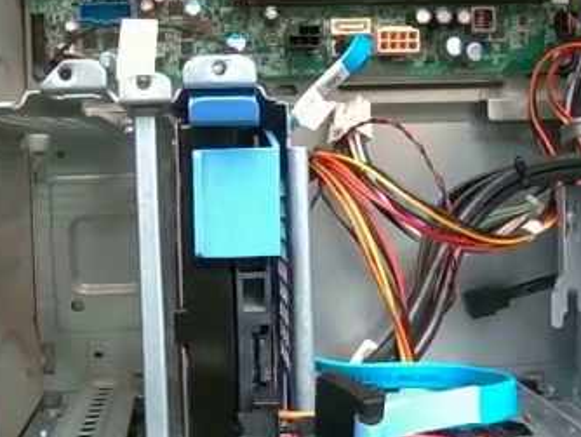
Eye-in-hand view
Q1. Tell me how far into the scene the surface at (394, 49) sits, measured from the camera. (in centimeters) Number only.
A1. 29.6

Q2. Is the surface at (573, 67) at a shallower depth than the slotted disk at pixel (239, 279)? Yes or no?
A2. no

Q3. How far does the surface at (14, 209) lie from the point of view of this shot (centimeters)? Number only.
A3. 27.5

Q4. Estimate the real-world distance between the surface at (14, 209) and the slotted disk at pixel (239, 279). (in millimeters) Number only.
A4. 146

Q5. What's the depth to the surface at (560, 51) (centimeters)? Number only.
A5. 29.8

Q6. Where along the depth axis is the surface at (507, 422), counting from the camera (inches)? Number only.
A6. 12.0

